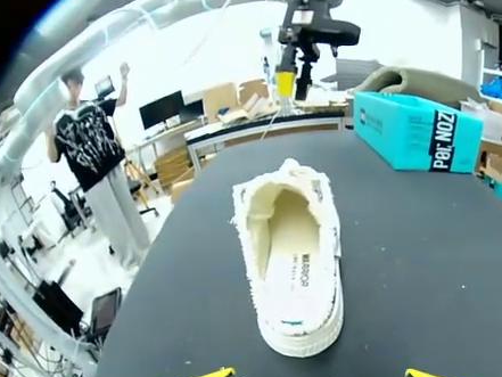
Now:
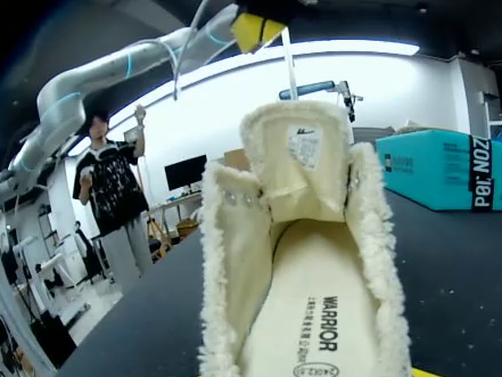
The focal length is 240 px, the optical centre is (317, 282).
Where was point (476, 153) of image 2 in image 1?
[439, 125]
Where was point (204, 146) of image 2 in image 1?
[178, 82]
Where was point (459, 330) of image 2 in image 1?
[380, 276]
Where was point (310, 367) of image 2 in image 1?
[297, 294]
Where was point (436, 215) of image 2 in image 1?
[395, 174]
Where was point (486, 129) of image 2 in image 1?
[479, 74]
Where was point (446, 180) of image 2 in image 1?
[408, 146]
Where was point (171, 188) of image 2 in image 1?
[146, 127]
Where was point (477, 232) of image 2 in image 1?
[425, 196]
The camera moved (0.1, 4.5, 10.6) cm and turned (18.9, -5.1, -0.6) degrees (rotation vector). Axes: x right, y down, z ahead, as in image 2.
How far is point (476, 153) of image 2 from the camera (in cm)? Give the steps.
Match in image 1: (439, 125)
Lens distortion: too large to triangulate
Depth ≈ 30.9 cm
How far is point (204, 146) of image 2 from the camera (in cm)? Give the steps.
Match in image 1: (178, 82)
Lens distortion: too large to triangulate
Depth ≈ 276.6 cm
